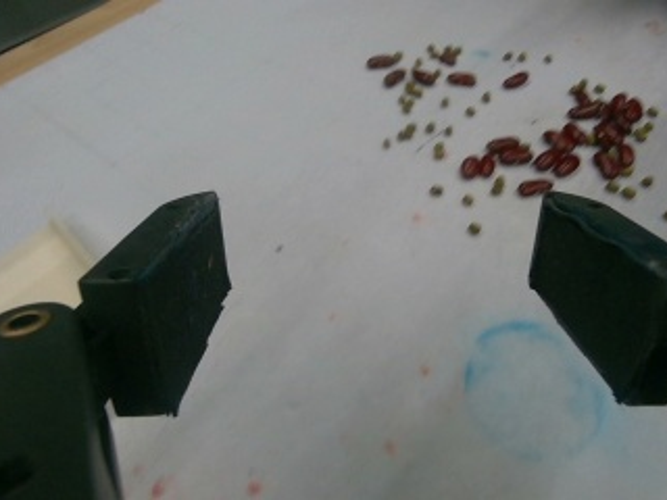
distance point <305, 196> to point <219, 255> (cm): 12
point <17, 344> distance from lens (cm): 7
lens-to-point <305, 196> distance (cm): 22
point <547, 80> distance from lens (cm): 25
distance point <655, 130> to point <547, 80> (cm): 6
